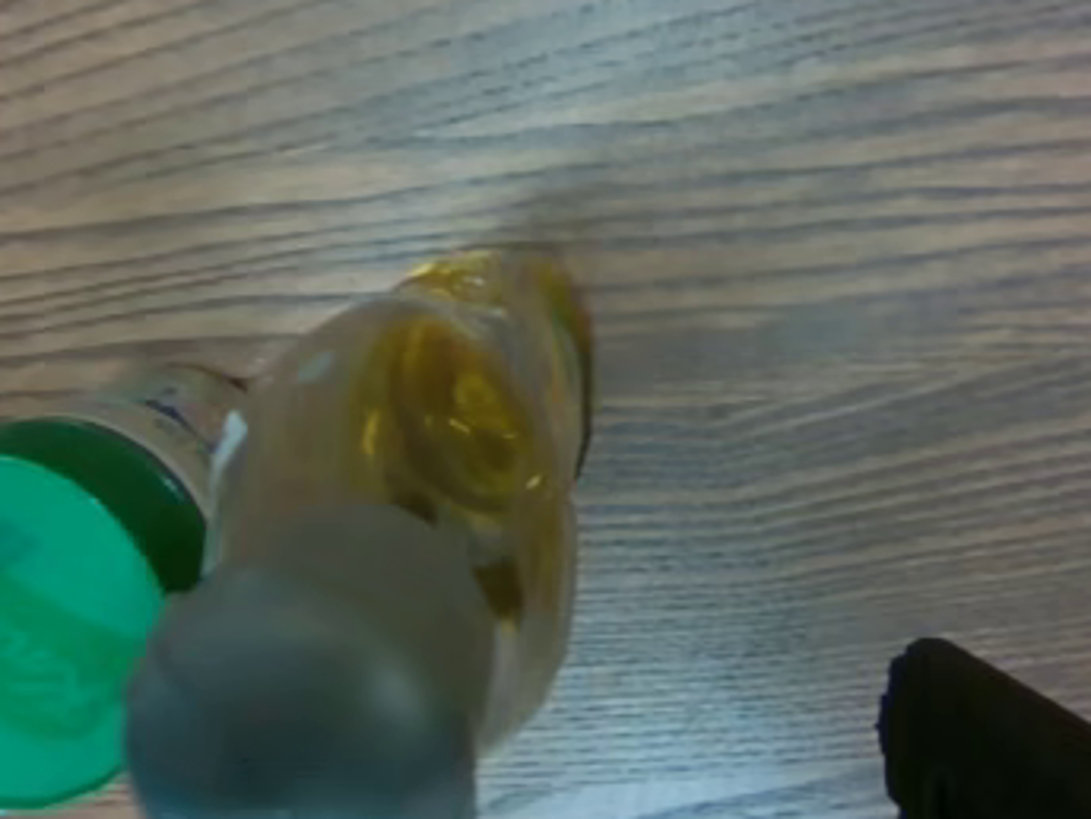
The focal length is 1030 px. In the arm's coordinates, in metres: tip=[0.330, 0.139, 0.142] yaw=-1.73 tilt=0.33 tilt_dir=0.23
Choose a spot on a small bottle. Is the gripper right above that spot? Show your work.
Small bottle: pixel (356, 658)
Where the gripper would land: (439, 687)
Offset right in the picture ≈ -0.004 m
Offset up in the picture ≈ 0.008 m
Picture right, in the arm's axes = (cos(yaw), sin(yaw)) = (cos(-1.73), sin(-1.73)) = (-0.159, -0.987)
Picture up, in the arm's axes = (-sin(yaw), cos(yaw)) = (0.987, -0.159)
Move = offset right × picture right + offset up × picture up = -0.004 × (-0.159, -0.987) + 0.008 × (0.987, -0.159) = (0.009, 0.003) m
Target = tip + move = (0.330, 0.139) + (0.009, 0.003) = (0.339, 0.142) m
Length of the move = √(0.009² + 0.003²) = 0.009 m
Lined up (within 0.02 m)? 0.009 < 0.02, so yes
